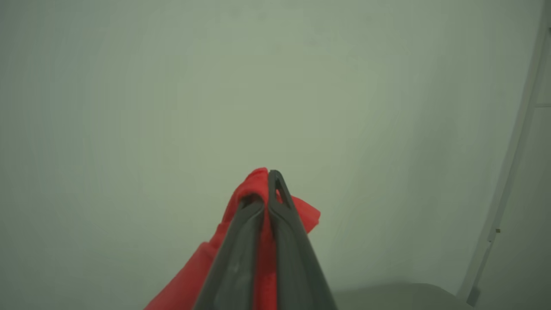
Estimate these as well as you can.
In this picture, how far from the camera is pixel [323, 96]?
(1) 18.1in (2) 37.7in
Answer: 1
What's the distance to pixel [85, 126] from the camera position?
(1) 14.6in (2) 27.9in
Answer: 1
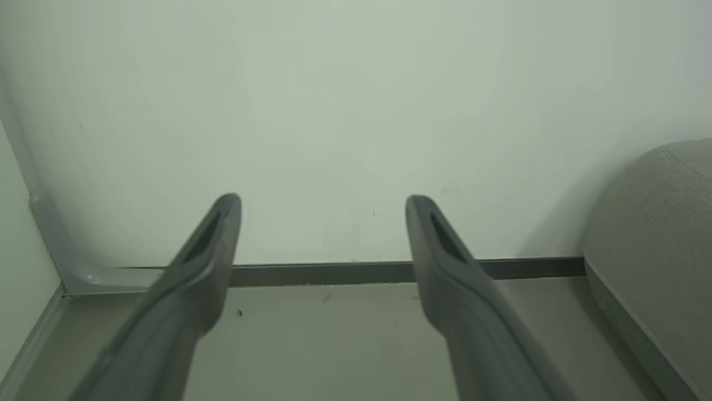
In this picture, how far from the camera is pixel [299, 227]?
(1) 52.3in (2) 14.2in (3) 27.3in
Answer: 3
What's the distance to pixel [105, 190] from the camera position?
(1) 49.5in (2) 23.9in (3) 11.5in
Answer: 2
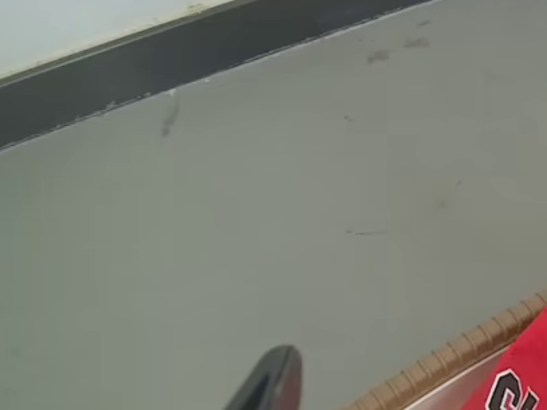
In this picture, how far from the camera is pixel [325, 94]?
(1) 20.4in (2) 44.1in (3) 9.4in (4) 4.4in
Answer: 1
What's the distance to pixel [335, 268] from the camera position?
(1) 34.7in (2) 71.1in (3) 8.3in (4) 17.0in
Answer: 4
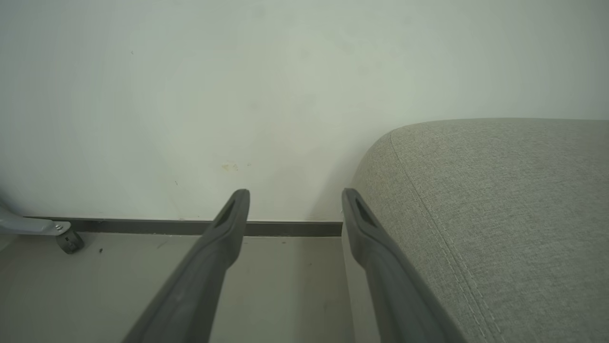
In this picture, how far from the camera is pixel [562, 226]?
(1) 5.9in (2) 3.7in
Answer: 1
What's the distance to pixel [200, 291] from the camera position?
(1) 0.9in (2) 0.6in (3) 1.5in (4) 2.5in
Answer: 4
